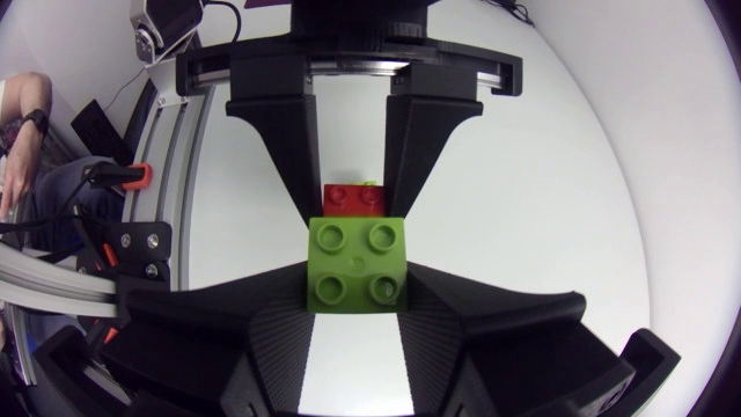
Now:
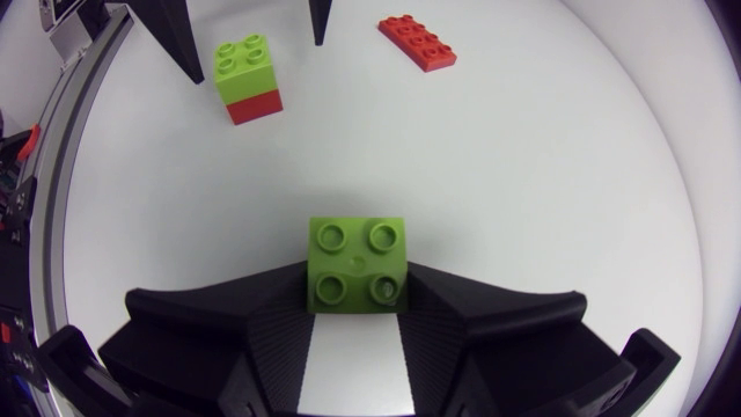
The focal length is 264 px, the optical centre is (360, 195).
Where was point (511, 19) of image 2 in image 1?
[529, 138]
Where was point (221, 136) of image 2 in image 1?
hidden
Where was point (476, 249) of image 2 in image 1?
hidden
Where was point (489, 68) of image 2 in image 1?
[497, 198]
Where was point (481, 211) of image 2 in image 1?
hidden
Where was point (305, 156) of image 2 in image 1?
hidden
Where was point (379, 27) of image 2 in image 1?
hidden
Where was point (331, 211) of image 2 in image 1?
hidden
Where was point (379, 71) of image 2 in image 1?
[430, 200]
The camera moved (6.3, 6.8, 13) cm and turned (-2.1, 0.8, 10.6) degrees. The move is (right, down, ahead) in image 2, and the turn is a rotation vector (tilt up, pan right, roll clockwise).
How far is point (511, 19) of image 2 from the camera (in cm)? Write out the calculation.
Same point in image 1: (529, 138)
Lens distortion: too large to triangulate
Depth ≈ 24.3 cm
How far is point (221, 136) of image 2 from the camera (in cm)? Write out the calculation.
Same point in image 1: hidden, so can't triangulate
Depth ≈ 14.1 cm
